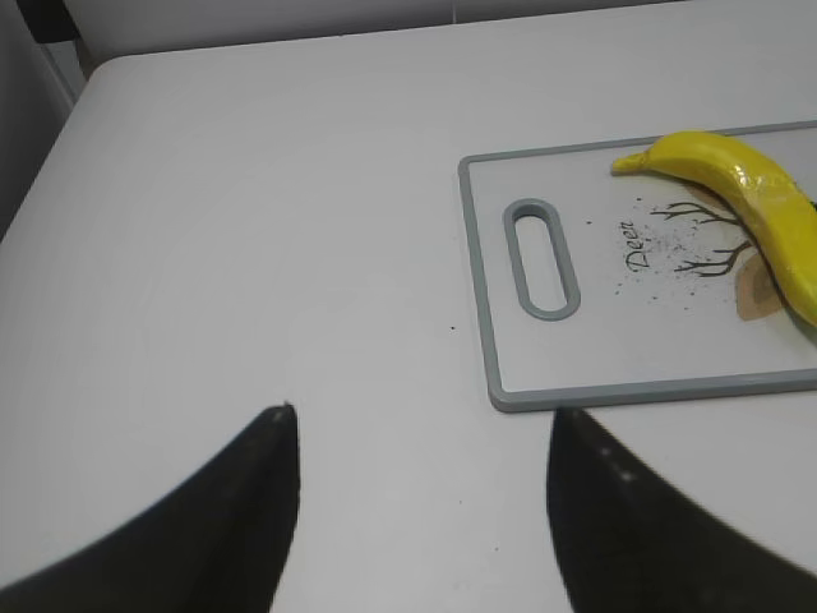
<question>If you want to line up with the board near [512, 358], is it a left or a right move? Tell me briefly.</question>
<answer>From what I can see, right.</answer>
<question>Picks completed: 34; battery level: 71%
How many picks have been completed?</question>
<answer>34 picks have been completed.</answer>
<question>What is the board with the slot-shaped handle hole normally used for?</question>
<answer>It is normally used as a surface for cutting or chopping food.</answer>
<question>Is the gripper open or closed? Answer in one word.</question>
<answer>Open</answer>
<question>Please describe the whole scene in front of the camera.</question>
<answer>A white table fills most of the view, with a pale, grey-edged board lying on its right side. A yellow banana rests on the board, partly covering a printed deer design. Two dark, blurry gripper fingers come in from the bottom of the picture.</answer>
